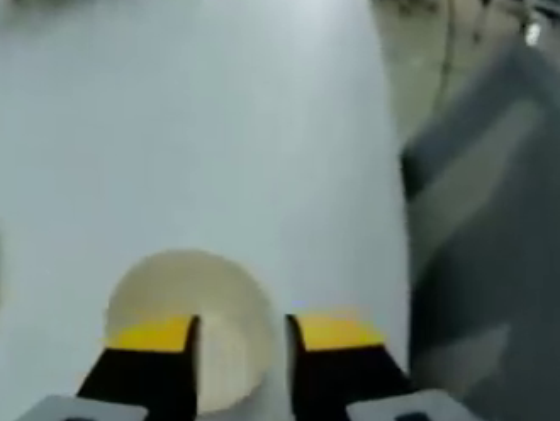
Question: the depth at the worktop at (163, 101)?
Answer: 36.0 centimeters.

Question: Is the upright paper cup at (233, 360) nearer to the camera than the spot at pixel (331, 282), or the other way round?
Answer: The upright paper cup at (233, 360).

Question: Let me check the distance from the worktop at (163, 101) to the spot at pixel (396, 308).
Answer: 30.3 centimeters.

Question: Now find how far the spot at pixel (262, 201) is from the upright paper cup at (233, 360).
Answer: 16.6 centimeters.

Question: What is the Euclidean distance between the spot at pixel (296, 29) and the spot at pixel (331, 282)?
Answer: 36.5 centimeters.

